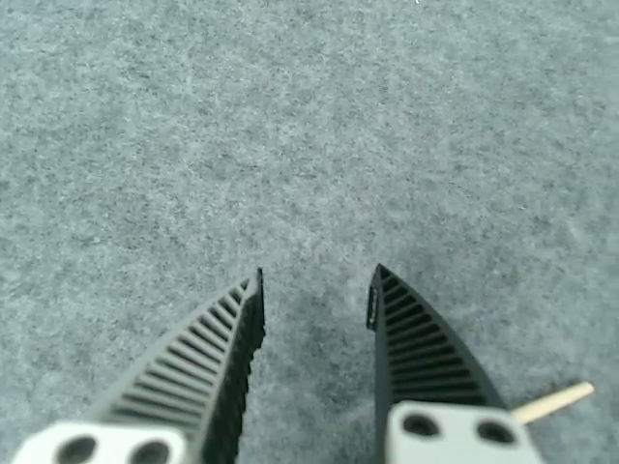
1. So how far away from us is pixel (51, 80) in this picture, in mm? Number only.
184
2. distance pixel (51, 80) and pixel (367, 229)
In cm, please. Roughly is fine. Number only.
14
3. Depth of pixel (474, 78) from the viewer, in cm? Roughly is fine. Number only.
22
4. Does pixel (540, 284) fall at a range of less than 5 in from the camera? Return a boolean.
false
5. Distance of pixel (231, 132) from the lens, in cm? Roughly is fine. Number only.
19
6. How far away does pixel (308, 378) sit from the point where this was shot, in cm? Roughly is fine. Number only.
16
